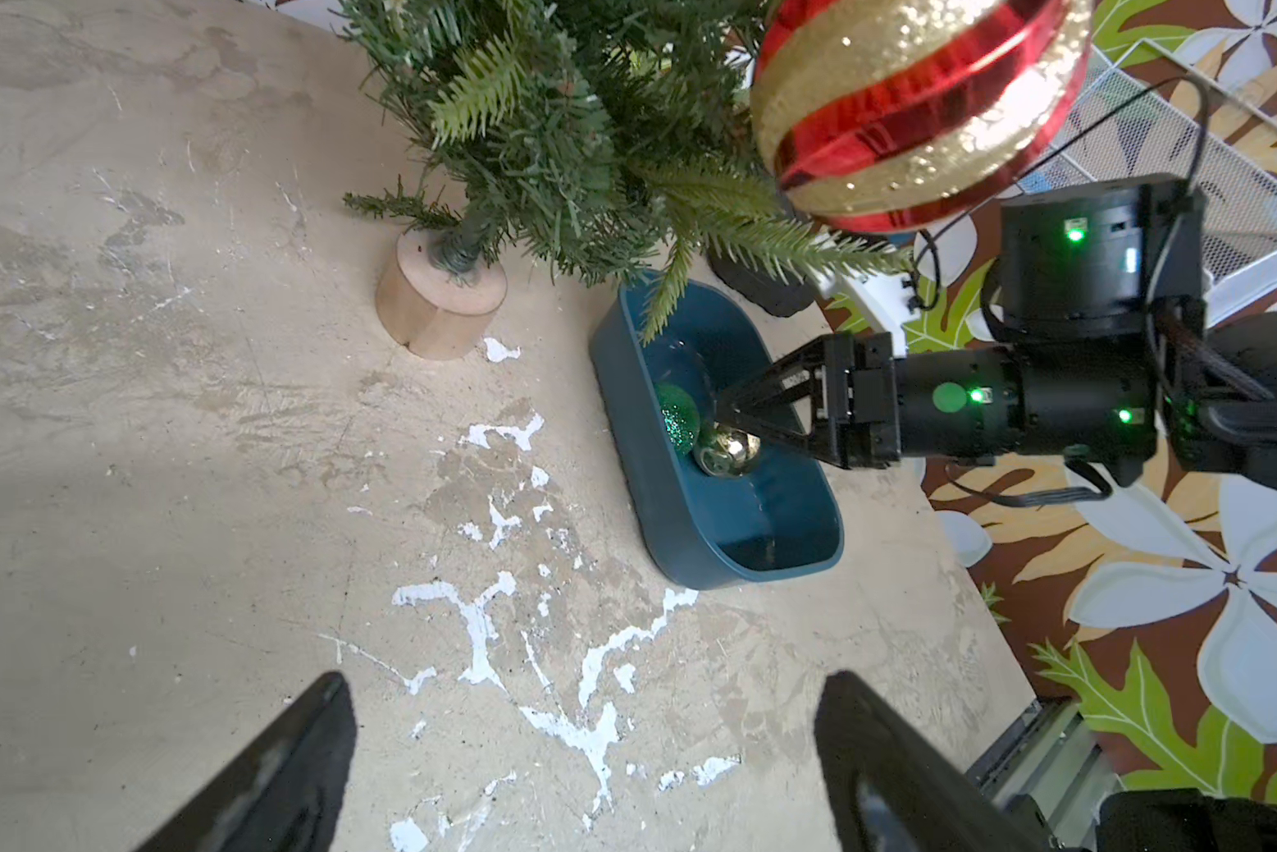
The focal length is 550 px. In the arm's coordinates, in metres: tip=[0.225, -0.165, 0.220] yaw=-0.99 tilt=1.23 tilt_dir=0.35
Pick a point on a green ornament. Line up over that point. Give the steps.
Green ornament: at (682, 418)
Going straight down, the gripper lands at: (321, 814)
Gap right in the picture ≈ 0.206 m
Gap up in the picture ≈ 0.259 m
Picture right, in the arm's axes = (cos(yaw), sin(yaw)) = (cos(-0.99), sin(-0.99)) = (0.549, -0.836)
Picture up, in the arm's axes = (-sin(yaw), cos(yaw)) = (0.836, 0.549)
Move = gap right × picture right + gap up × picture up = 0.206 × (0.549, -0.836) + 0.259 × (0.836, 0.549) = (0.330, -0.030) m
New position = tip + move = (0.225, -0.165) + (0.330, -0.030) = (0.555, -0.195) m
Distance to move = √(0.330² + (-0.030)²) = 0.331 m
Lined up to begin with (within 0.02 m)? 0.331 ≥ 0.02, so no
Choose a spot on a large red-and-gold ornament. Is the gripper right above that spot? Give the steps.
Large red-and-gold ornament: at (917, 80)
Going straight down, the gripper lands at: (321, 814)
Gap right in the picture ≈ 0.031 m
Gap up in the picture ≈ 0.103 m
Picture right, in the arm's axes = (cos(yaw), sin(yaw)) = (cos(-0.99), sin(-0.99)) = (0.549, -0.836)
Picture up, in the arm's axes = (-sin(yaw), cos(yaw)) = (0.836, 0.549)
Move = gap right × picture right + gap up × picture up = 0.031 × (0.549, -0.836) + 0.103 × (0.836, 0.549) = (0.103, 0.031) m
New position = tip + move = (0.225, -0.165) + (0.103, 0.031) = (0.328, -0.134) m
Distance to move = √(0.103² + 0.031²) = 0.108 m
Lined up (within 0.02 m)? 0.108 ≥ 0.02, so no
